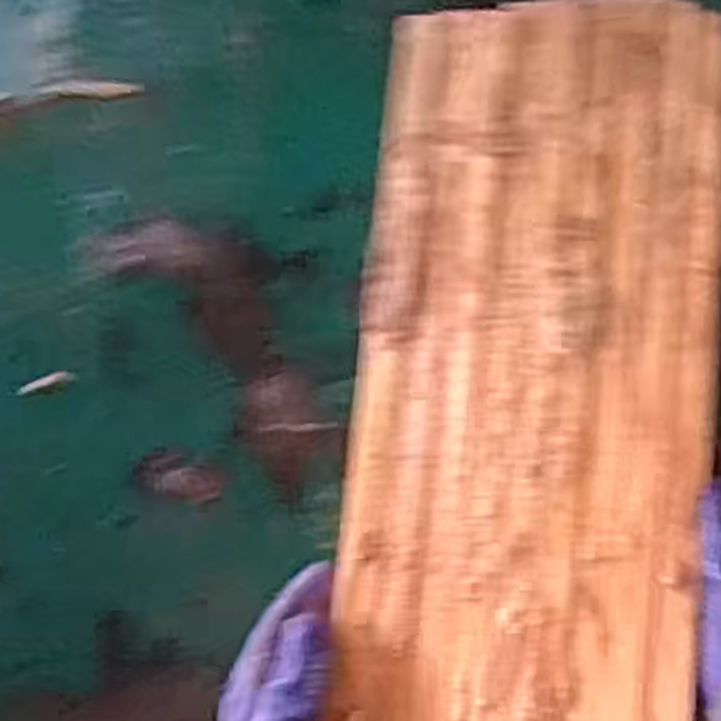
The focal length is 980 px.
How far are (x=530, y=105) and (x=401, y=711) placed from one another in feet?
1.043

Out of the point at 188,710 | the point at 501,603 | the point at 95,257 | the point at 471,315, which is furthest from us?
the point at 95,257

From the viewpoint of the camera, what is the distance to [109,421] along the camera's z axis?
0.606m

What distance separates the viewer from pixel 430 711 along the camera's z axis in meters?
0.441

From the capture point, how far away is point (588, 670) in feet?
1.403

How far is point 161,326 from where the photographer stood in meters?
0.621

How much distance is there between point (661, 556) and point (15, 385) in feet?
1.343

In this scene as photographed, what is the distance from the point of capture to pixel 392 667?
0.452 meters

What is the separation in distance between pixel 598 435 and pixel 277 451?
199mm

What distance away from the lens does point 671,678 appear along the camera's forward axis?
1.361 ft

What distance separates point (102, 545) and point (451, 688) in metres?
0.242

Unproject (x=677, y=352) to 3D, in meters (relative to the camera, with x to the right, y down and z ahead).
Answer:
(0.154, -0.004, 0.467)

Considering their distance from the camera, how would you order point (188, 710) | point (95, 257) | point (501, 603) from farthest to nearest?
point (95, 257) → point (188, 710) → point (501, 603)

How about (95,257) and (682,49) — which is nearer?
(682,49)

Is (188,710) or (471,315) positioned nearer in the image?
(471,315)

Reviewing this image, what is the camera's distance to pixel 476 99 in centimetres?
53.7

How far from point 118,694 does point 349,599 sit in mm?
182

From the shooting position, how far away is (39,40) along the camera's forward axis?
2.310 feet

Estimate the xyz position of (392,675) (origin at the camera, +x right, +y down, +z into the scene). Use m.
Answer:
(0.015, 0.149, 0.450)

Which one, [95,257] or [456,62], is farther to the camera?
[95,257]

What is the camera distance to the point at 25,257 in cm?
67.0

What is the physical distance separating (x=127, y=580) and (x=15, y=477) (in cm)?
9.8

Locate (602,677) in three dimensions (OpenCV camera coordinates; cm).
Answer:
(11.0, 14.4, 42.5)
